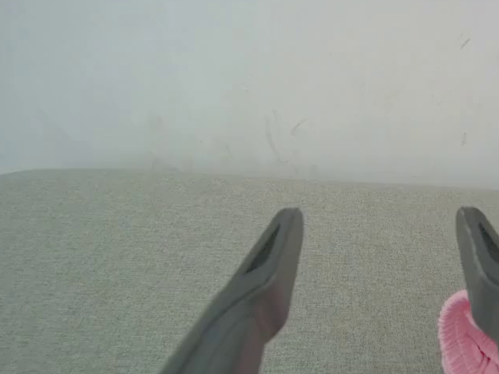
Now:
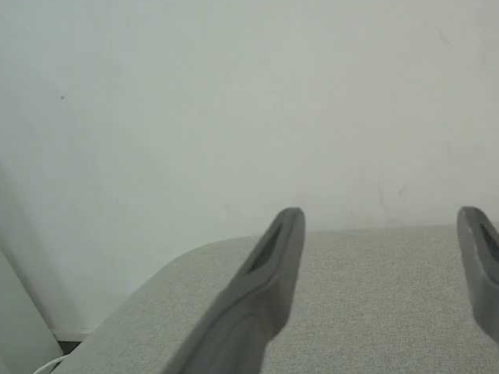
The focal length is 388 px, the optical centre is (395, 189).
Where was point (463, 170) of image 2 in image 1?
[376, 114]
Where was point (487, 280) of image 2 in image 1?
on the gripper
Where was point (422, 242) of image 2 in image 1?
[315, 212]
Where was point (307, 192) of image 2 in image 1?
[166, 114]
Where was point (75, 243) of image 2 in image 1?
out of view
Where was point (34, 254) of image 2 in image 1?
out of view
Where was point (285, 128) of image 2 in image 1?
[135, 19]
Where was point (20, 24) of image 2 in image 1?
out of view
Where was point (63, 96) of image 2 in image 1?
out of view
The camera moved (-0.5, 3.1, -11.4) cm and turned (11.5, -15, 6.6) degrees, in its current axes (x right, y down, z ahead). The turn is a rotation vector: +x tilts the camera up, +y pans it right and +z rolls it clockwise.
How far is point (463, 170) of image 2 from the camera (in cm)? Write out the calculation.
Same point in image 1: (376, 114)
Lens distortion: small
With the camera's turn undone = (376, 114) rotated by (-11.5, 15, -6.6) degrees = (474, 189)
Parallax in y = 189 − 170 = 19 px
Pixels from centre = 189 − 189 = 0 px
Depth = (focal length × move down − pixels from centre × move ahead) ÷ parallax = (388 × 3.1 − 0 × (-11.4)) ÷ 19 = (1202.8 − 0) ÷ 19 = 1202.8 ÷ 19 = 63.3 cm
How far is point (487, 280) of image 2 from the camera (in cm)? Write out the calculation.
Same point in image 1: it moves with the camera, so can't triangulate
Estimated depth ≈ 8.0 cm
